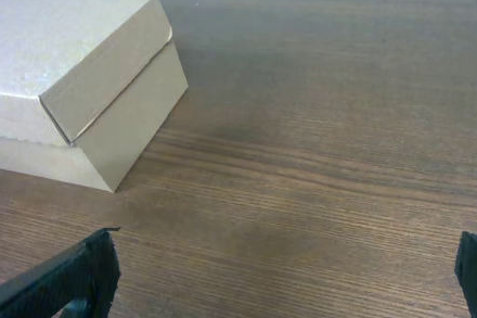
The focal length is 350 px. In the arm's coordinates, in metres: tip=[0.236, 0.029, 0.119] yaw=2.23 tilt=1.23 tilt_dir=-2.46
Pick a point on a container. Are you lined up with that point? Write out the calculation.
Container: at (55, 79)
Where the gripper would land, going straight down: below the picture
Offset right in the picture ≈ -0.146 m
Offset up in the picture ≈ 0.126 m
Picture right, in the arm's axes = (cos(yaw), sin(yaw)) = (cos(2.23), sin(2.23)) = (-0.612, 0.790)
Picture up, in the arm's axes = (-sin(yaw), cos(yaw)) = (-0.790, -0.612)
Move = offset right × picture right + offset up × picture up = -0.146 × (-0.612, 0.790) + 0.126 × (-0.790, -0.612) = (-0.010, -0.192) m
Goal = tip + move = (0.236, 0.029) + (-0.010, -0.192) = (0.226, -0.163) m
Distance to move = √((-0.010)² + (-0.192)²) = 0.192 m
Lined up (within 0.02 m)? 0.192 ≥ 0.02, so no
